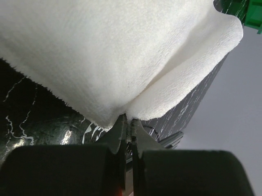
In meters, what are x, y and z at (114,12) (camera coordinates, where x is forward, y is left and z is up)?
(0.095, 0.010, 0.052)

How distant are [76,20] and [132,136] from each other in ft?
0.23

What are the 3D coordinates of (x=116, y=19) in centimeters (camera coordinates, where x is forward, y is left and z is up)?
(9.8, 0.9, 5.0)

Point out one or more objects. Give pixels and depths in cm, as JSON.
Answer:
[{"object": "towel", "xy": [102, 53], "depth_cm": 10.2}]

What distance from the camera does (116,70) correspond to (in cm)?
11.6

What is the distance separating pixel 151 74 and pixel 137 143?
0.08m

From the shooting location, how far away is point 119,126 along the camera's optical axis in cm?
11.1

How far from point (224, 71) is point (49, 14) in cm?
75.2

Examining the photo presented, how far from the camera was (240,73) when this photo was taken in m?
0.65

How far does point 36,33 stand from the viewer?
68 mm

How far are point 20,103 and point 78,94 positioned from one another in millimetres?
32

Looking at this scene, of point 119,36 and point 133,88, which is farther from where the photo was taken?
point 133,88

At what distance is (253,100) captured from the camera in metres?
0.63

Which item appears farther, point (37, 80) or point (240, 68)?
point (240, 68)

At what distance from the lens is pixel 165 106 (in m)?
0.14

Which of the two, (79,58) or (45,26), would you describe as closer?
(45,26)

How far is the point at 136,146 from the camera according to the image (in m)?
0.08

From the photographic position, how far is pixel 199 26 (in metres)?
0.17
